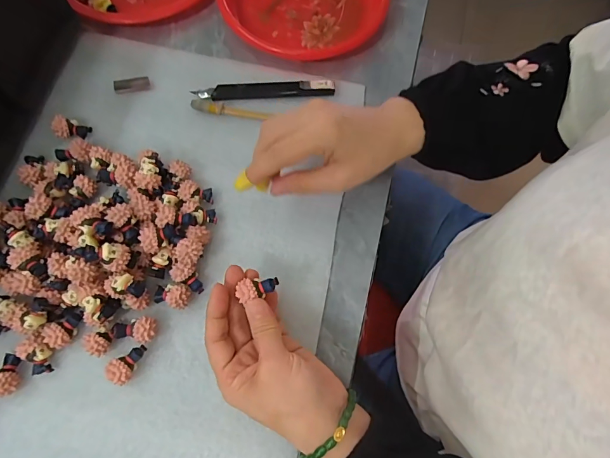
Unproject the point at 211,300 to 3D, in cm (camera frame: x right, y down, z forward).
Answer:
(-6.7, 5.1, 26.6)

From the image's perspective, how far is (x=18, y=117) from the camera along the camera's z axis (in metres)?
0.347

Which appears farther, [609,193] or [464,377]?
[464,377]

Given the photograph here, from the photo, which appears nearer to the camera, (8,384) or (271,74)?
(8,384)

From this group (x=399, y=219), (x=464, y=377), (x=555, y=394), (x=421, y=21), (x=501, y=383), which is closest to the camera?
(x=555, y=394)

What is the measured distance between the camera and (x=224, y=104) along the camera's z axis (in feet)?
1.199

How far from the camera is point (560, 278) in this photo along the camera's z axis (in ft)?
0.715

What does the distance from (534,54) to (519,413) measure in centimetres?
28.3

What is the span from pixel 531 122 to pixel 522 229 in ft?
0.411

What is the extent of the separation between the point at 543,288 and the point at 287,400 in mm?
172

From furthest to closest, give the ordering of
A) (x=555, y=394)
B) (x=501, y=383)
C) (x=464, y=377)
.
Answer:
(x=464, y=377)
(x=501, y=383)
(x=555, y=394)

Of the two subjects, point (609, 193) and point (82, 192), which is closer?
point (609, 193)

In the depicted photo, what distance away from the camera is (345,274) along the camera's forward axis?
1.081 feet

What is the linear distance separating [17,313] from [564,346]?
37.4 centimetres

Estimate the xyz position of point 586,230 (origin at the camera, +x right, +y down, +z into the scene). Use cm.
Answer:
(15.7, 0.1, 20.9)

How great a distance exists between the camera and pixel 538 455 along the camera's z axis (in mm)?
190

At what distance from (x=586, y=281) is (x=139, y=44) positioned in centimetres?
43.7

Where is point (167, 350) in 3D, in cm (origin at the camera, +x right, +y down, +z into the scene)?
(-11.0, 9.8, 30.1)

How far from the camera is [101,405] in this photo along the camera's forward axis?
0.288 metres

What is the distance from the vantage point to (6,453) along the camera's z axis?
0.901 feet

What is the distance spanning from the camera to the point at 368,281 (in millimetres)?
329

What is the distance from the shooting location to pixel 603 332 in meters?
0.191

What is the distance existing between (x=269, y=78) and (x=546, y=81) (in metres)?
0.247
